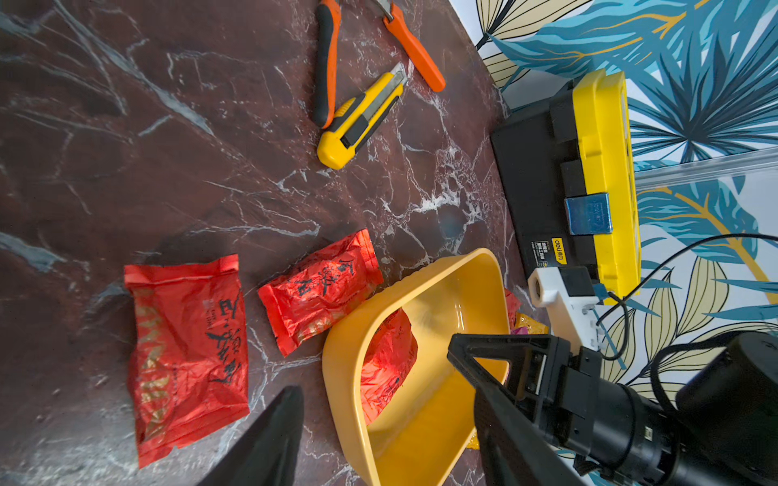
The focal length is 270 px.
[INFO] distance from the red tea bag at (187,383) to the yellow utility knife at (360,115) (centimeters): 22.6
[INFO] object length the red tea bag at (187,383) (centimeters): 9.4
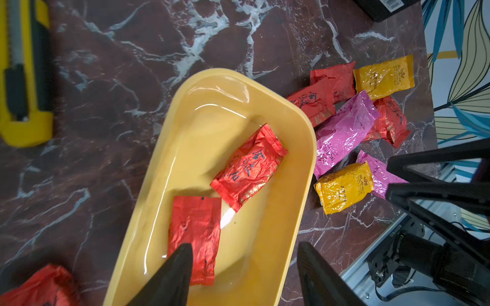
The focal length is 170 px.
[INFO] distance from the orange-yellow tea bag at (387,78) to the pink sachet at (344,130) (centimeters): 14.1
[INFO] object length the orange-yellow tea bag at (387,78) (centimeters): 11.0
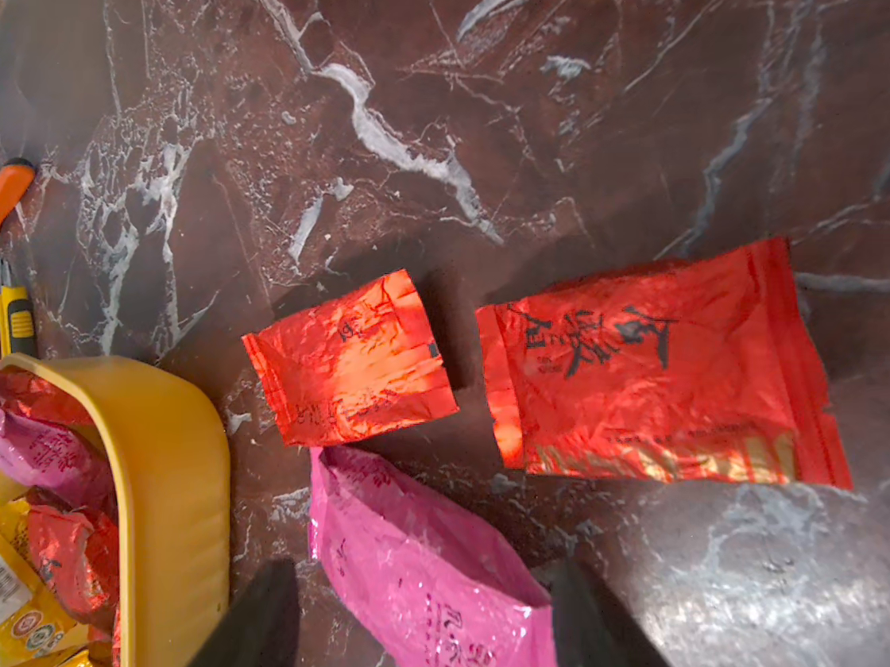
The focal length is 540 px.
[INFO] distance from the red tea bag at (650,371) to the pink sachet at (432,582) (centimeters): 9.4
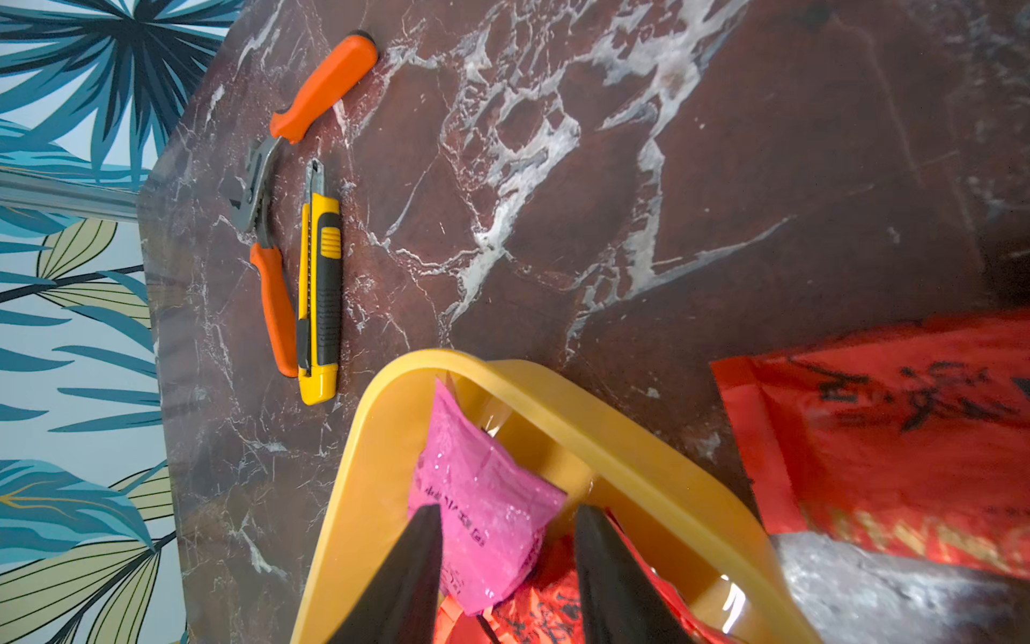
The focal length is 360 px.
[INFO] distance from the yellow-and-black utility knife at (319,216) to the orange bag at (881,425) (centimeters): 28.1
